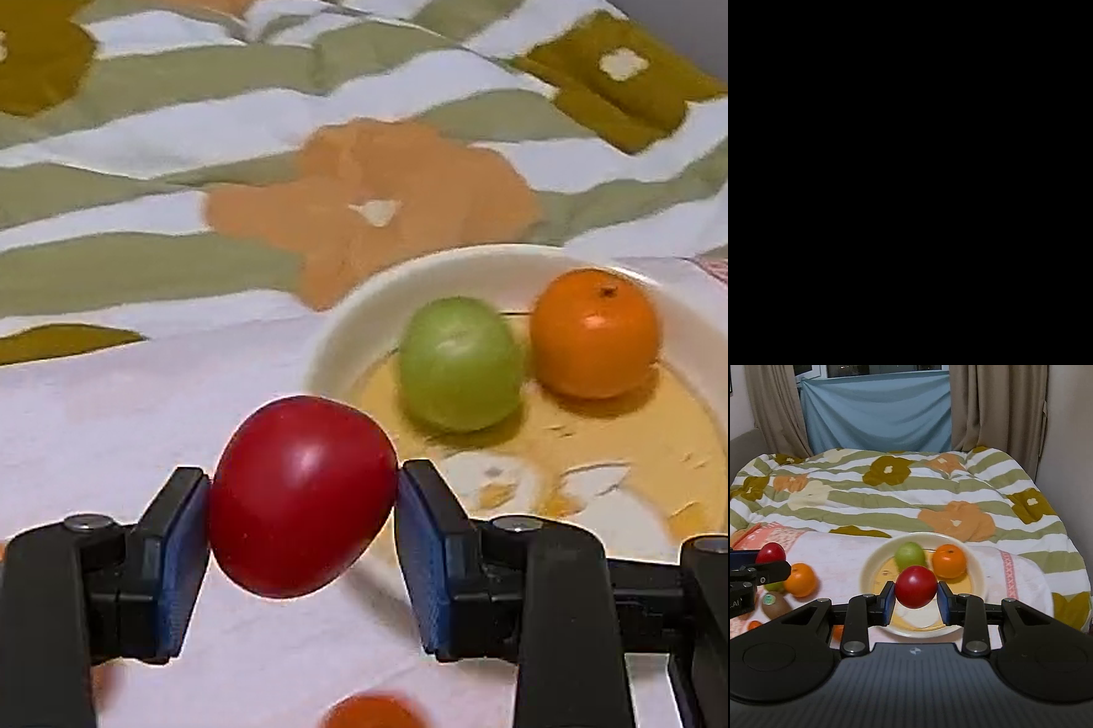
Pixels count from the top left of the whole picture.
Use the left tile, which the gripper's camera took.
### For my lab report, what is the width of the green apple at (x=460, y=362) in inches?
2.0 inches

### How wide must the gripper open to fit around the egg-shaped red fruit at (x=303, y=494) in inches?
1.1 inches

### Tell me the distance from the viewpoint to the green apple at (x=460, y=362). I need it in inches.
13.5 inches

